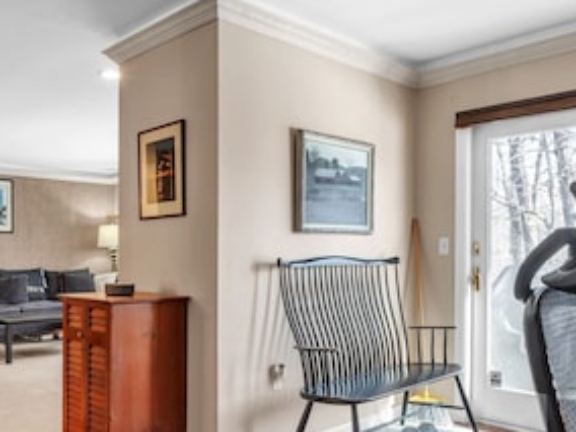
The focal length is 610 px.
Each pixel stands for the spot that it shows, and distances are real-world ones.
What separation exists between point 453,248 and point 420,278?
0.29 m

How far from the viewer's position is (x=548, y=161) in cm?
383

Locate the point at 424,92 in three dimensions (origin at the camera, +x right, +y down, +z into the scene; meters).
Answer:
(0.88, -0.82, 4.28)

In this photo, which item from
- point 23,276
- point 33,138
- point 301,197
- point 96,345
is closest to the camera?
point 96,345

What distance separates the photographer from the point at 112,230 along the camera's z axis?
867 centimetres

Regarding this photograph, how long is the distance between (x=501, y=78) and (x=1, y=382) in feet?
14.4

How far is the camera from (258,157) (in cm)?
311

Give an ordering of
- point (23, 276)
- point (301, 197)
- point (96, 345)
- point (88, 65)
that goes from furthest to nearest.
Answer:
point (23, 276) → point (88, 65) → point (301, 197) → point (96, 345)

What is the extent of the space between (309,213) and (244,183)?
49cm

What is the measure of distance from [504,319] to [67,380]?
263 centimetres

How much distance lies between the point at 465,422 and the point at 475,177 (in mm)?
1559

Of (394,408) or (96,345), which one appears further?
(394,408)

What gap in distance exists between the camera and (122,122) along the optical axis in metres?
3.45

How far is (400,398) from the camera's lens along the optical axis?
13.3ft

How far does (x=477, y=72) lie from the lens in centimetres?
403

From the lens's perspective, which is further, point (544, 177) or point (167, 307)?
point (544, 177)

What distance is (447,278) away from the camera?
4.08 metres

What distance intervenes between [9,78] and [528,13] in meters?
3.25

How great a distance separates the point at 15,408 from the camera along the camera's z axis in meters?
3.99

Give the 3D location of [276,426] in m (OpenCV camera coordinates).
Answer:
(-0.07, 1.11, 3.12)

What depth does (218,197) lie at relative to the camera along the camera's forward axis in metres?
2.89

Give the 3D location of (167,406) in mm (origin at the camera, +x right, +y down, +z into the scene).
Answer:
(-605, 950, 2902)

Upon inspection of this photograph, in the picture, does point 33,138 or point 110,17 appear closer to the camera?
point 110,17
